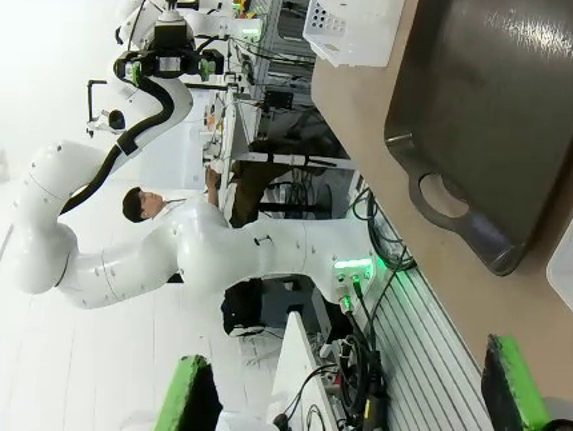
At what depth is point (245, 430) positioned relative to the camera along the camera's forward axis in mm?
1219

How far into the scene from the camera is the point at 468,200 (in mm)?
442

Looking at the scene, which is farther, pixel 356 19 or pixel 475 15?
pixel 356 19

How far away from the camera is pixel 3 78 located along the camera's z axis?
391.8cm

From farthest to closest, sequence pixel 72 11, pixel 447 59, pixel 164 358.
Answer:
pixel 72 11 > pixel 164 358 > pixel 447 59

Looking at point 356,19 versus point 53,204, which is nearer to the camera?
point 356,19

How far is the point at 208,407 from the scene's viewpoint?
12.8 cm

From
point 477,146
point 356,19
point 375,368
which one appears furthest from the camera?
point 375,368

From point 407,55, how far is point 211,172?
244.2 centimetres

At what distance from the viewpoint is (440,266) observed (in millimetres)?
492

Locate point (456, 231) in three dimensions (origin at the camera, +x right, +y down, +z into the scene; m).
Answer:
(0.154, 0.014, 0.420)

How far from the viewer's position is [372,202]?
3.150ft

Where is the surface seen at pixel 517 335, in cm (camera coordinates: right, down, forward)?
(19.3, 10.0, 36.4)

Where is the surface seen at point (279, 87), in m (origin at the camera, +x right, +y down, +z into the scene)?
(-0.048, -0.695, 2.572)

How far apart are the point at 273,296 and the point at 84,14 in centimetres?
303.4

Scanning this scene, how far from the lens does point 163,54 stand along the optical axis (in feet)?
2.142

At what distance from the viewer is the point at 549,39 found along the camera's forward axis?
1.079 ft

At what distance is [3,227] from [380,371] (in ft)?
12.917

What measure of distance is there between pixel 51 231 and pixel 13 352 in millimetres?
2517

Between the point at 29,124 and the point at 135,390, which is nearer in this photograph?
the point at 135,390

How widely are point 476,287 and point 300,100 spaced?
2.263 metres

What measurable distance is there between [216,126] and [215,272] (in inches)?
81.97

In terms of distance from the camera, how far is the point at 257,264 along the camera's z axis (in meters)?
0.893
